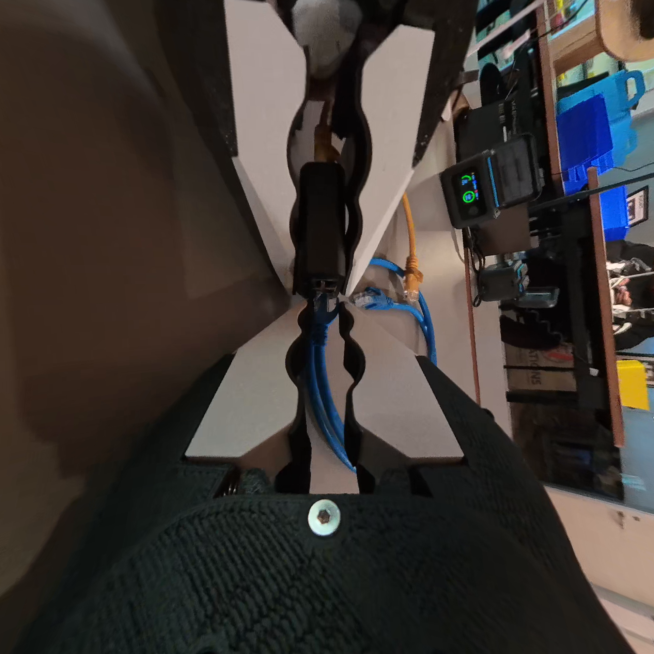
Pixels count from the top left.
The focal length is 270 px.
the spot at pixel [278, 167] range from camera: 105 millimeters
closer to viewer the spot at pixel [26, 472] vs the spot at pixel [517, 438]: the spot at pixel [26, 472]
nearer to lens (the spot at pixel [363, 187] / the spot at pixel [615, 576]): the spot at pixel [363, 187]
estimated depth of the spot at pixel [102, 2]: 102 millimeters
depth reading for the spot at pixel [281, 238]: 119 millimeters
